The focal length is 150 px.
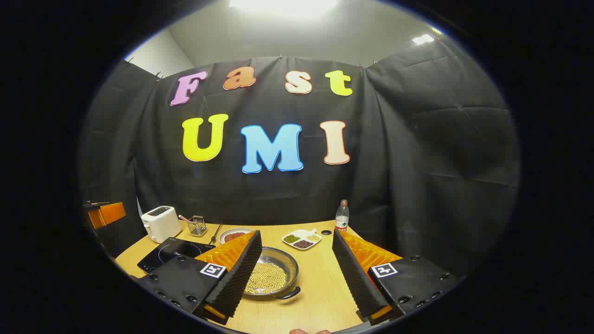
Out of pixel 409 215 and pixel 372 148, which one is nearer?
pixel 409 215

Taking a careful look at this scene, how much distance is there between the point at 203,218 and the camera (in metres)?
0.777

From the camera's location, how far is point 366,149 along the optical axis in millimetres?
880

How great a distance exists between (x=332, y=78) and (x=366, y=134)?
527 millimetres

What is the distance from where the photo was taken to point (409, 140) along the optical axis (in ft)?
2.231

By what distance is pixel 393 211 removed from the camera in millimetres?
739

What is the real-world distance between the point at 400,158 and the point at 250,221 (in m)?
1.005

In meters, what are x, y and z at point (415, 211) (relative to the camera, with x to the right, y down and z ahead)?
(0.644, 0.257, 0.602)

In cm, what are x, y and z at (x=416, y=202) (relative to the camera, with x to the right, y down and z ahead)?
(64.9, 19.6, 61.2)

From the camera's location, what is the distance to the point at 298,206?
34.18 inches

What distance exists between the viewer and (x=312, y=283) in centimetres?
34.7

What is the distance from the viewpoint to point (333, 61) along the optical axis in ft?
2.797

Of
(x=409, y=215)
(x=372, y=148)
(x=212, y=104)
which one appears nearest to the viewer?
(x=409, y=215)

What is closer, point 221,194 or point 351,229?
point 351,229

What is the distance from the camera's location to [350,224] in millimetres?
911

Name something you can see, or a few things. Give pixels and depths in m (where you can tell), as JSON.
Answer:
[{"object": "pot", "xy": [274, 273], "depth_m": 0.386}, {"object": "cooktop", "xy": [169, 254]}]

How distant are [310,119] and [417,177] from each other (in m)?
0.736

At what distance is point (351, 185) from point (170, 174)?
3.945 ft
